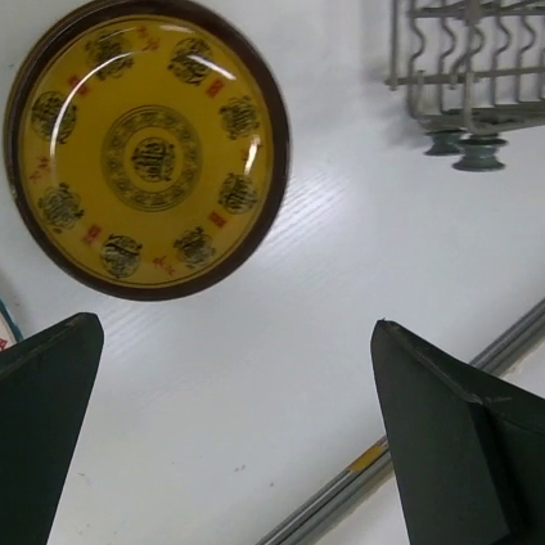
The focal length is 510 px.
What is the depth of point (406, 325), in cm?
43.4
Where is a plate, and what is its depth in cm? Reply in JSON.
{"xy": [145, 120], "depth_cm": 25.9}
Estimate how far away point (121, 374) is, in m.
0.319
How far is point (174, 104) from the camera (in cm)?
26.3
